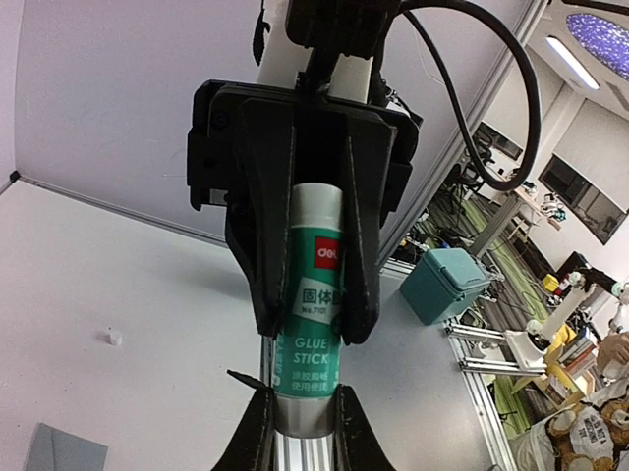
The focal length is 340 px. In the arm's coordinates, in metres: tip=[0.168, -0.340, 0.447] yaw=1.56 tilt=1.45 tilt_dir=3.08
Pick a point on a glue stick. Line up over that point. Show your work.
Glue stick: pixel (316, 295)
Spot straight below the gripper: (304, 402)
Error right in the image ≈ -0.009 m (measured in the arm's xy plane; from this camera angle, the point appears right of the landing spot)
Error up in the image ≈ 0.016 m
Image right, in the arm's axes = (cos(yaw), sin(yaw)) = (cos(1.56), sin(1.56)) = (0.011, 1.000)
Image up, in the arm's axes = (-sin(yaw), cos(yaw)) = (-1.000, 0.011)
Move = error right × image right + error up × image up = -0.009 × (0.011, 1.000) + 0.016 × (-1.000, 0.011) = (-0.016, -0.009) m
New position = tip + move = (0.168, -0.340) + (-0.016, -0.009) = (0.152, -0.349) m
Distance to move = √((-0.016)² + (-0.009)²) = 0.018 m
Lined up before the move (within 0.02 m)? 0.018 < 0.02, so yes
